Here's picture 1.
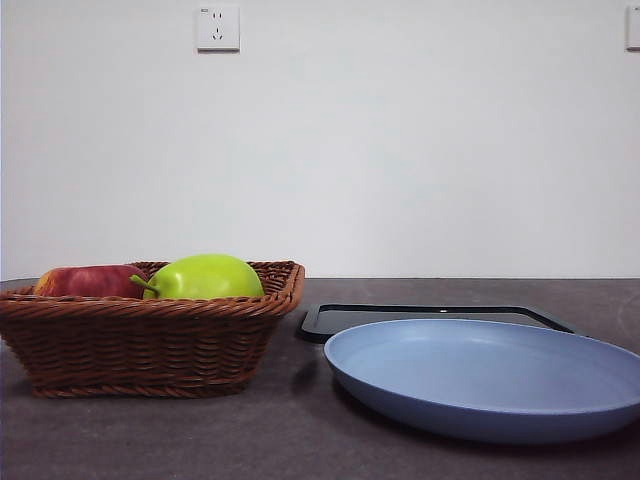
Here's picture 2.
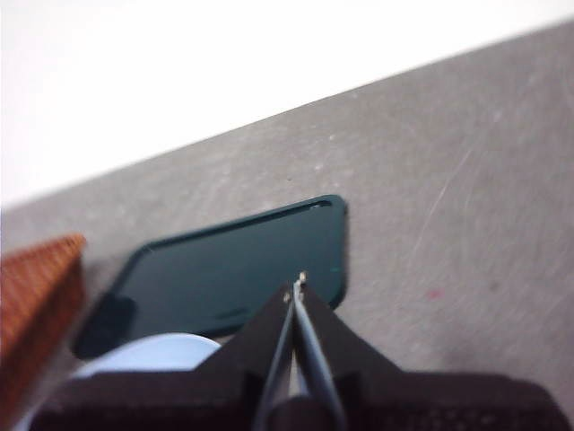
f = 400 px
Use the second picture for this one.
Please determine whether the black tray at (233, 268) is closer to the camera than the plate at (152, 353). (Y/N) N.
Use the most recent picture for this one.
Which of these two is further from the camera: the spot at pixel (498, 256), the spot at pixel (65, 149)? The spot at pixel (65, 149).
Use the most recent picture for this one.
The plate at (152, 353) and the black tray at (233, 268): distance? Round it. 0.10 m.
